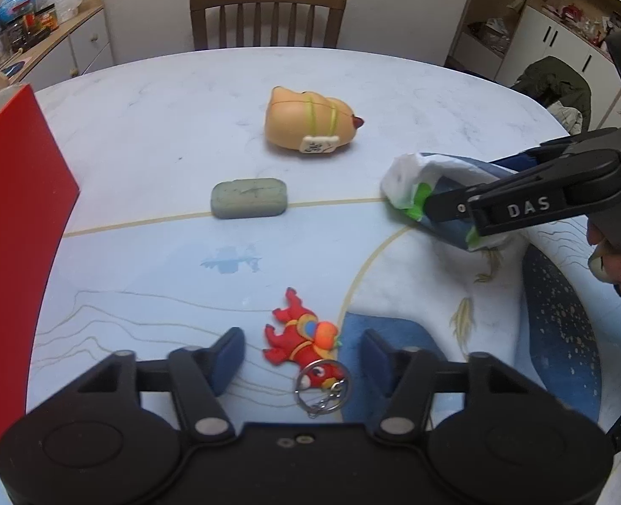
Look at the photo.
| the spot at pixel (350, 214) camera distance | 20.8 cm |
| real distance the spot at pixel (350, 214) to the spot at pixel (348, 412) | 12.5 cm |
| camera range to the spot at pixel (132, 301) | 15.4 cm |
